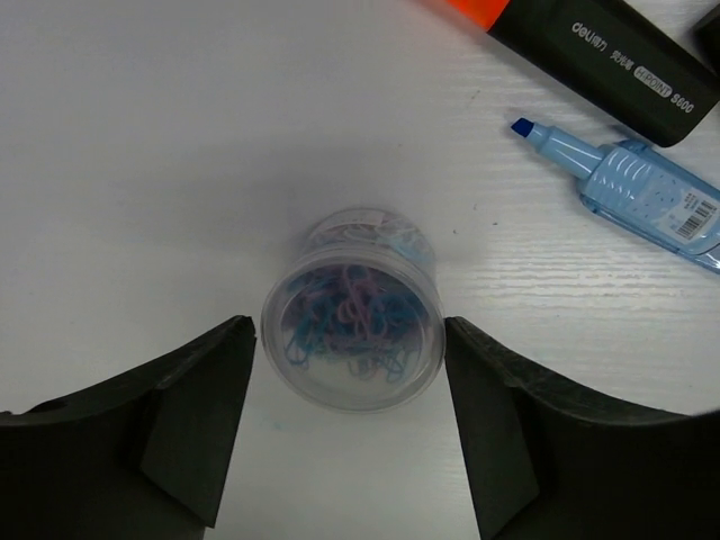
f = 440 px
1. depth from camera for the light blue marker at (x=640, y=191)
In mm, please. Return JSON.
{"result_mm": 148}
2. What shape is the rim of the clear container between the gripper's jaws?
The rim of the container is round.
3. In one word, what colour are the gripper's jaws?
Black
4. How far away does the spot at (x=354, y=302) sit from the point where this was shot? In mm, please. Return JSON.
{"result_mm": 137}
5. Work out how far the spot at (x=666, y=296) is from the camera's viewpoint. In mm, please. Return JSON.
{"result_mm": 174}
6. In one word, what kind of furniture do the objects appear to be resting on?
Table
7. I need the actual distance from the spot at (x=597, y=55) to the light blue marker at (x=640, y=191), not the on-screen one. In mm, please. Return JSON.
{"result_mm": 47}
